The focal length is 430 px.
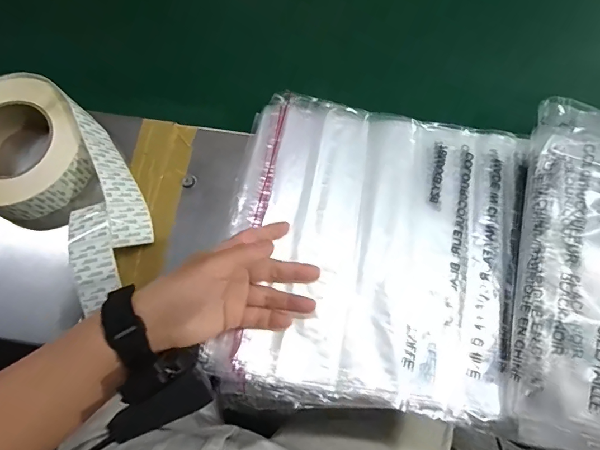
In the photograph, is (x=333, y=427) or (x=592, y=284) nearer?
(x=592, y=284)

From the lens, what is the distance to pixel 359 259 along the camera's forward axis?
1.325ft

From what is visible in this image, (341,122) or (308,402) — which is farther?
(341,122)

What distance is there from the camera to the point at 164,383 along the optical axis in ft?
0.97

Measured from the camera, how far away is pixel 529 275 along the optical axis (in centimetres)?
38.0

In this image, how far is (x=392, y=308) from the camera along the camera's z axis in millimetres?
384

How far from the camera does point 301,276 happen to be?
1.300ft

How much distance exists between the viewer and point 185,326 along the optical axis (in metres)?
0.33

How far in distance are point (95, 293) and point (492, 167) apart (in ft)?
1.30

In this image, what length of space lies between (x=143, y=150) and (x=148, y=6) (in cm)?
47.8

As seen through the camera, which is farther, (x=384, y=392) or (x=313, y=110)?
(x=313, y=110)

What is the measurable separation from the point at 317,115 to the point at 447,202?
6.16 inches

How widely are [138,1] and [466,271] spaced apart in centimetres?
73.2

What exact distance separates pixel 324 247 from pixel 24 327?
0.993ft

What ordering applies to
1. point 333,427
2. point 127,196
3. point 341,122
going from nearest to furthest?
point 127,196
point 341,122
point 333,427

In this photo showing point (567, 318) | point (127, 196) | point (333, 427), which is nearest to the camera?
point (567, 318)

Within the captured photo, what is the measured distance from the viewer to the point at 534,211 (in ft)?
1.30

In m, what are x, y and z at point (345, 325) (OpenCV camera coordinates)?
(0.040, 0.089, 0.383)

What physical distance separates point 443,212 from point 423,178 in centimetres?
3.9

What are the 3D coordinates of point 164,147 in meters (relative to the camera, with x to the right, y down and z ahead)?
(-0.142, -0.081, 0.450)

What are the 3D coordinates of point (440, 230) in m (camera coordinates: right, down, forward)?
(0.134, 0.005, 0.414)

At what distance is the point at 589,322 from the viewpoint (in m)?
0.35

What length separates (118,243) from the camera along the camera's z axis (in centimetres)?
38.6
